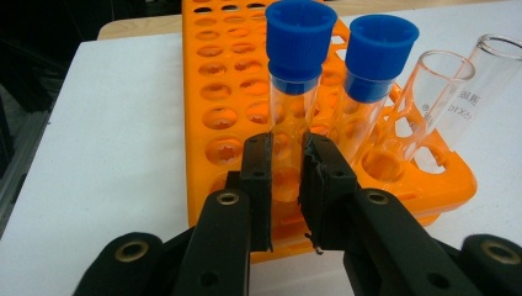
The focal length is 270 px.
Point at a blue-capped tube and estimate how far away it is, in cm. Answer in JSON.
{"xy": [383, 33], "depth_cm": 5.8}
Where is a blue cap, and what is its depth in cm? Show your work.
Position in the image: (302, 20)
Endpoints: (266, 46), (328, 46)
Size in the image = 328 − 266 = 62 px
Physical size ≈ 1.3 cm
Distance from the camera = focal length × physical size / size in the image = 270 × 1.3 / 62 = 5.7 cm
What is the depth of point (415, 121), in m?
0.097
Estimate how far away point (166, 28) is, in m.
0.338
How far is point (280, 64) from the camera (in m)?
0.056
